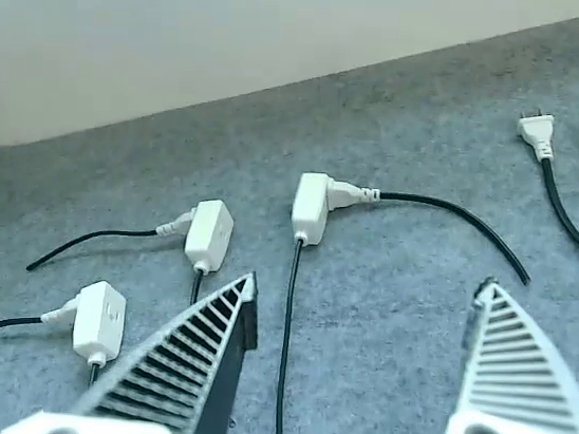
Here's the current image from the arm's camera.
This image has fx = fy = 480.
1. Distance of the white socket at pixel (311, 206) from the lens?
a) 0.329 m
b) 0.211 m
a) 0.329 m
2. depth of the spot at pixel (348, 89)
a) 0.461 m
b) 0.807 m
a) 0.461 m
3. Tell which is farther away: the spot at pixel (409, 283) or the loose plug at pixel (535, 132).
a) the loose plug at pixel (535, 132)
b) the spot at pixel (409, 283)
a) the loose plug at pixel (535, 132)
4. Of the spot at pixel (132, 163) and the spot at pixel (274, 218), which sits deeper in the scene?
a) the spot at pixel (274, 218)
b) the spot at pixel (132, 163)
b) the spot at pixel (132, 163)
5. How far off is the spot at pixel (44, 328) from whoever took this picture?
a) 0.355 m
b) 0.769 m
a) 0.355 m
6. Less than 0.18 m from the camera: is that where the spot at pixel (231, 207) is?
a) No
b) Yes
a) No
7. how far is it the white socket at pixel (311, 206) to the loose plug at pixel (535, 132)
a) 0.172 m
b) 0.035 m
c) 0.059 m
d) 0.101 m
a) 0.172 m
